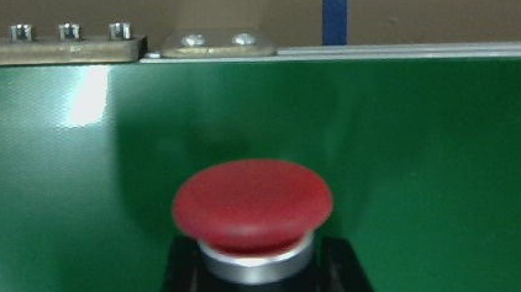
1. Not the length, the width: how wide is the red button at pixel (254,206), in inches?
I'd estimate 1.6 inches.
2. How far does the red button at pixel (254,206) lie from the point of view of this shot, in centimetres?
It's 14.4 centimetres away.
